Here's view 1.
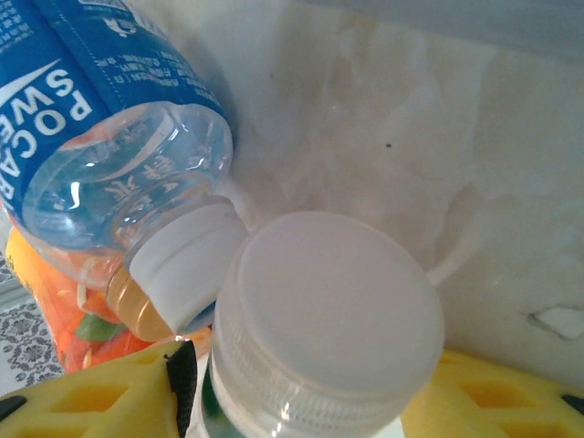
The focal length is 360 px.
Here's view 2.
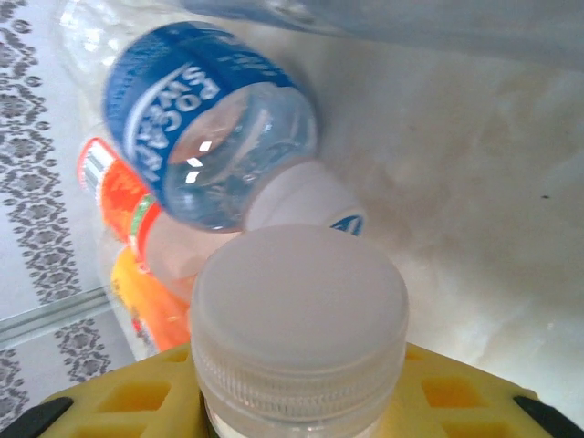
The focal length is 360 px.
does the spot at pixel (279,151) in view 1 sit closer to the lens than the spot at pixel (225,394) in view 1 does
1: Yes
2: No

2

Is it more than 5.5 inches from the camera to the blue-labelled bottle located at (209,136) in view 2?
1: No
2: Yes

1

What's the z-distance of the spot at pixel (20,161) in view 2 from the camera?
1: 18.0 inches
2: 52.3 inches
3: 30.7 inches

1

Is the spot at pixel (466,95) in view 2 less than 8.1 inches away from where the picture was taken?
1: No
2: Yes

2

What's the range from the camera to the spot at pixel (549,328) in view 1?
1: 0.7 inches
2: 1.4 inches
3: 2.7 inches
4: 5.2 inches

3

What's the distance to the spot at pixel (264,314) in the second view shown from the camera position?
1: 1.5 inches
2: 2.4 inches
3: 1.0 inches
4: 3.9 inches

2

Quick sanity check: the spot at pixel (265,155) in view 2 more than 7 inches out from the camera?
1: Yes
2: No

2

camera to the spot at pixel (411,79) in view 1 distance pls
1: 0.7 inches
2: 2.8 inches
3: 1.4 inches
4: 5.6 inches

2

